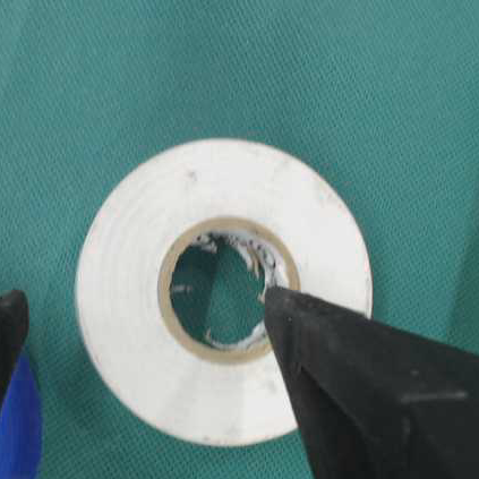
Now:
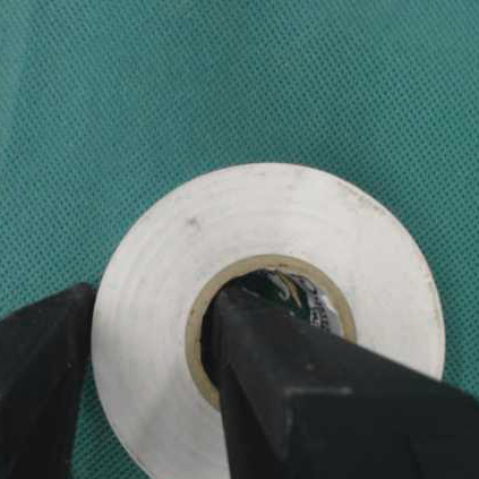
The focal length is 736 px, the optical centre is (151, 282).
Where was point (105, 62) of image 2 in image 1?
[95, 24]
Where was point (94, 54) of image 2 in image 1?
[86, 16]
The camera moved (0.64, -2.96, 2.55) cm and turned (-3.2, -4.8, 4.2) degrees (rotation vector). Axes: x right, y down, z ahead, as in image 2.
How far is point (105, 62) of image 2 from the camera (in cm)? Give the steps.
Match in image 1: (95, 24)
Lens distortion: small
Without the rotation = (95, 24) rotated by (3.2, 4.8, -4.2) degrees = (136, -19)
Parallax in y = -19 - 62 = -81 px
Pixels from centre = -19 - 282 = -301 px
Depth = (focal length * move down - pixels from centre * move ahead) / parallax = (736 * (-2.96) - (-301) * 2.55) / (-81) = (-2178.56 - (-767.55)) / (-81) = -1411.01 / (-81) = 17.4 cm
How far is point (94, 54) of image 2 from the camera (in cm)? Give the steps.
Match in image 1: (86, 16)
Lens distortion: small
Without the rotation = (86, 16) rotated by (3.2, 4.8, -4.2) degrees = (126, -27)
Parallax in y = -27 - 54 = -81 px
Pixels from centre = -27 - 282 = -309 px
Depth = (focal length * move down - pixels from centre * move ahead) / parallax = (736 * (-2.96) - (-309) * 2.55) / (-81) = (-2178.56 - (-787.95)) / (-81) = -1390.61 / (-81) = 17.2 cm
